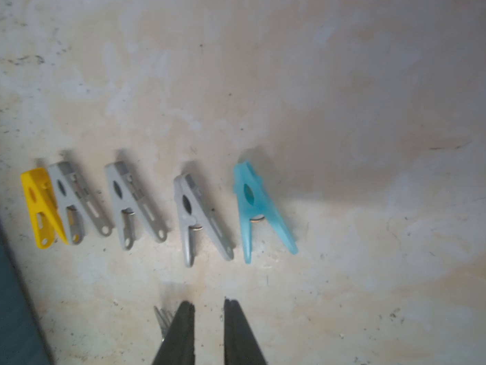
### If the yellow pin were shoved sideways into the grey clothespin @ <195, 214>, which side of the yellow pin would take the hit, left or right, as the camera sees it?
right

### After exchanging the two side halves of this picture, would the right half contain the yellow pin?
yes

